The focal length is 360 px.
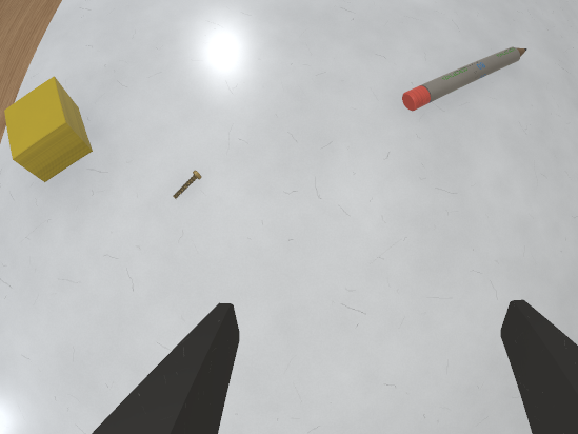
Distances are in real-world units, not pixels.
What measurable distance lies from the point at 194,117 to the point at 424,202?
146 mm

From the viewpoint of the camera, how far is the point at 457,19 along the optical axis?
0.820 feet

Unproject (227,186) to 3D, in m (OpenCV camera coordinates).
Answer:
(-0.034, -0.017, 0.199)

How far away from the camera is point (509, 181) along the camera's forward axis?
8.38 inches

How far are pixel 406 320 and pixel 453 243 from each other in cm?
5.4

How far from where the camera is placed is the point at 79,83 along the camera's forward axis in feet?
0.69

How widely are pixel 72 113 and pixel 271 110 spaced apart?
121 mm

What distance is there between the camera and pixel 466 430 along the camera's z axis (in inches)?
6.68

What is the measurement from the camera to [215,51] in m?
0.22

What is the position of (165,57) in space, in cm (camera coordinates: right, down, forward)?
(-8.4, -10.6, 21.9)

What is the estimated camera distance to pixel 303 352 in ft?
0.58

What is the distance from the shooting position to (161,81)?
0.21 m

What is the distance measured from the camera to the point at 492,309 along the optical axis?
190 mm

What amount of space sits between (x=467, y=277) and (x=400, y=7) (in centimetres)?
21.0
